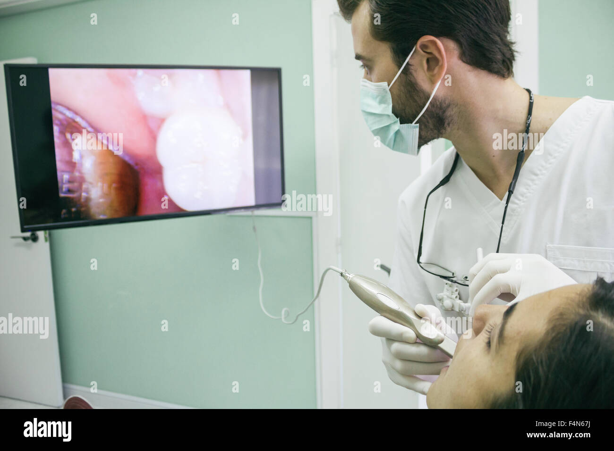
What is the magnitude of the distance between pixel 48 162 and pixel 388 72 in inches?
46.8

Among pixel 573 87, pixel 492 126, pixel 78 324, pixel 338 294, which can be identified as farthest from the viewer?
pixel 78 324

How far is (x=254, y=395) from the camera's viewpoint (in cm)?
211

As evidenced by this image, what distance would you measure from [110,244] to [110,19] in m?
1.23

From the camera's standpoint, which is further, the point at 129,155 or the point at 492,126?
the point at 129,155

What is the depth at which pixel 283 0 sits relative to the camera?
6.05 feet

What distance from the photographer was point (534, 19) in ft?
4.64

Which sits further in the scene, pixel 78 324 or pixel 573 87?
pixel 78 324

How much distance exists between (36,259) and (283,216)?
1645 millimetres

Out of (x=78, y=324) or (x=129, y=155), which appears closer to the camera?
(x=129, y=155)

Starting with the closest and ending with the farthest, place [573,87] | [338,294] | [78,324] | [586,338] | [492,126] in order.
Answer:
[586,338]
[492,126]
[573,87]
[338,294]
[78,324]

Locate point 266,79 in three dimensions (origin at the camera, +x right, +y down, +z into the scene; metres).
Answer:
(-0.17, -0.61, 1.72)

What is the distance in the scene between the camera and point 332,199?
1.85 m

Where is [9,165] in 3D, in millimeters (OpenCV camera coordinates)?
(-1812, -367, 2514)

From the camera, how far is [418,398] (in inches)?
61.7

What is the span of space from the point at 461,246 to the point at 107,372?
2.32m

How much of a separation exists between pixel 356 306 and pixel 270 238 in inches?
20.9

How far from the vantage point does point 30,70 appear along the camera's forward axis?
4.53 feet

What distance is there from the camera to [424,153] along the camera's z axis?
150 centimetres

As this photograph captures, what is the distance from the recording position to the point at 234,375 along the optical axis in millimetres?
2150

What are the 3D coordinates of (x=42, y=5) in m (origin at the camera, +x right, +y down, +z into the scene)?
(-1.51, -1.25, 2.35)

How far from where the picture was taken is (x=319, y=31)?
1784mm

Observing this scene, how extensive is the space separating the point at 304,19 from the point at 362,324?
1.36m
